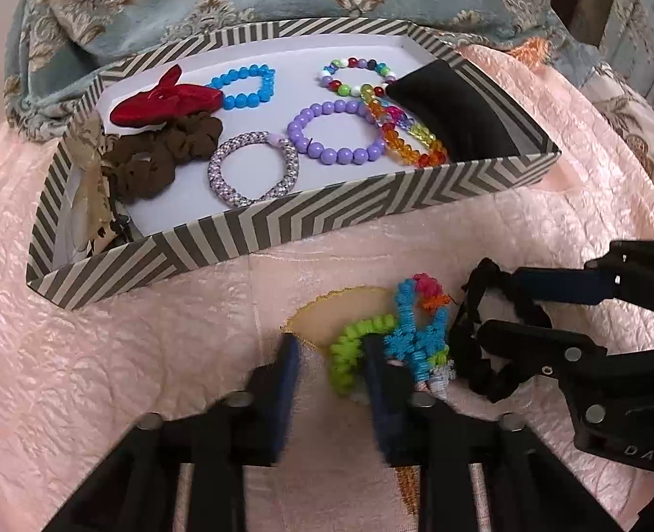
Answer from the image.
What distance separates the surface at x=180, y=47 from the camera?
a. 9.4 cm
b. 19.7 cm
b. 19.7 cm
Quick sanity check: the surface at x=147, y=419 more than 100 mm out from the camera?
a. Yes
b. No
b. No
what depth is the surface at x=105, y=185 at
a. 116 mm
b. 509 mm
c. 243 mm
a. 116 mm
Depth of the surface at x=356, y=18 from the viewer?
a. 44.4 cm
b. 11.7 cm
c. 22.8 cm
c. 22.8 cm
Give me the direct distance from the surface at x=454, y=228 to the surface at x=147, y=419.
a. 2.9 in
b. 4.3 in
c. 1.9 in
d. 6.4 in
d. 6.4 in
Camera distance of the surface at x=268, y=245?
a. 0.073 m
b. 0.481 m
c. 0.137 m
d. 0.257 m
c. 0.137 m
